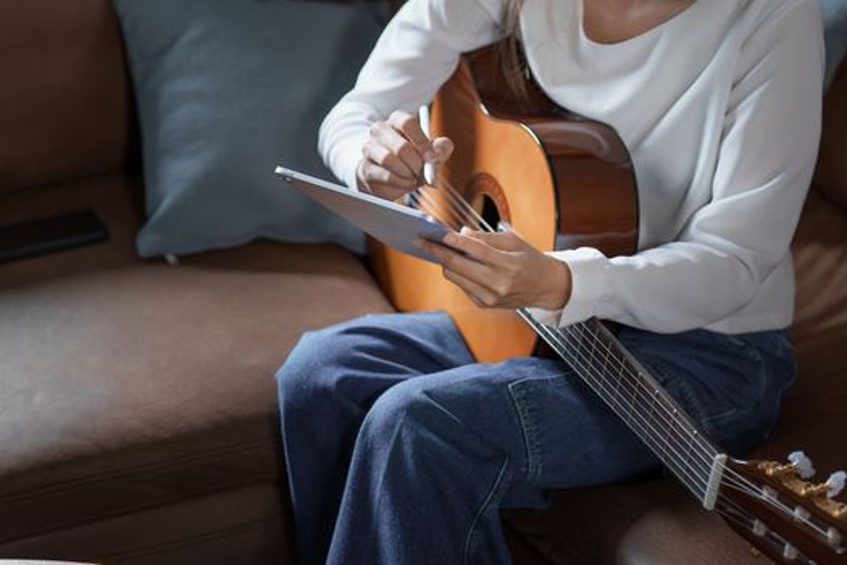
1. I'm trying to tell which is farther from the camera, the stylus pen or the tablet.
The stylus pen, by depth.
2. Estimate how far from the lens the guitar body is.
That's 208 centimetres.
